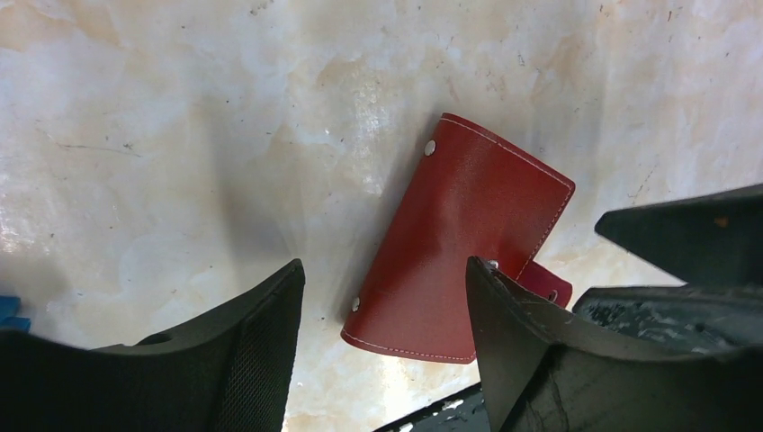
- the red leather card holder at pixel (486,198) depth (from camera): 6.4 in
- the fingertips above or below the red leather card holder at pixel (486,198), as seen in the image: below
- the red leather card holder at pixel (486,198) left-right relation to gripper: right
